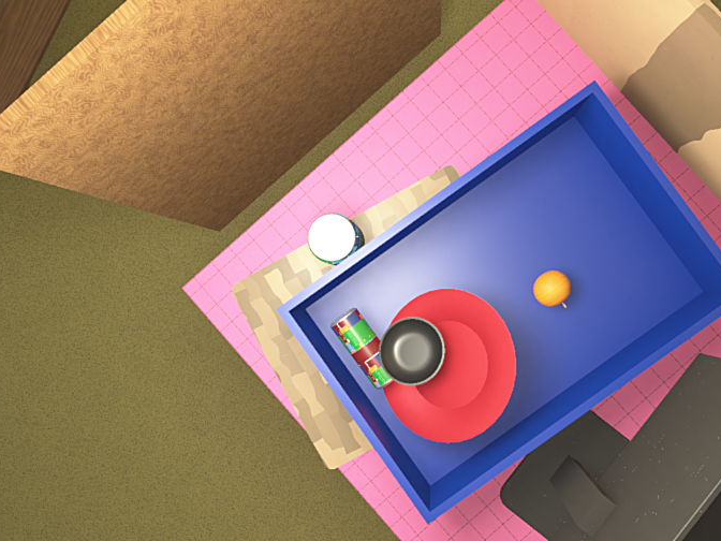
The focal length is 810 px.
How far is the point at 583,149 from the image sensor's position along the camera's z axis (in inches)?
54.09

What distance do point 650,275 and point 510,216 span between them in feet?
0.853

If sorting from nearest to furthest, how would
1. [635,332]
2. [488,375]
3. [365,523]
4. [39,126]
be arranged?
[39,126], [488,375], [635,332], [365,523]

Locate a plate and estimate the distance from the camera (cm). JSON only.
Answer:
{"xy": [462, 370], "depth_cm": 129.7}

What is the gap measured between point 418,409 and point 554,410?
0.219m

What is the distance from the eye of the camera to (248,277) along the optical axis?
4.673ft

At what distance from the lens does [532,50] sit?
139.0 cm

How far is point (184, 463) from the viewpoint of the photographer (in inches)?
89.45

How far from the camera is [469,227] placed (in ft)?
4.554

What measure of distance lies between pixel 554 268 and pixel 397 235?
0.972ft

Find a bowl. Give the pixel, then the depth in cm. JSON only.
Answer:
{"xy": [411, 351], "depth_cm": 131.0}

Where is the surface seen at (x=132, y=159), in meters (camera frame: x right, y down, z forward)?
(-0.400, -0.195, 1.437)

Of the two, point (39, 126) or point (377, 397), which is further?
point (377, 397)

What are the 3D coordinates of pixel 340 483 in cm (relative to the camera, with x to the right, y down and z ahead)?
(-5.4, 58.8, 223.0)

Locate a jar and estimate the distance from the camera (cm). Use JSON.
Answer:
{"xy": [334, 238], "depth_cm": 126.9}

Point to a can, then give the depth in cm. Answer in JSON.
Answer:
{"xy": [362, 346], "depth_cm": 130.8}

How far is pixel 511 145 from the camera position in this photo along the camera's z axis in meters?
1.220

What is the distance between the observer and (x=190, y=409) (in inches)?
89.55

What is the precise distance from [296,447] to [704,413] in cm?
139.5

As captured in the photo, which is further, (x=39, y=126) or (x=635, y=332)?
(x=635, y=332)

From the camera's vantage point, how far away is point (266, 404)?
88.79 inches
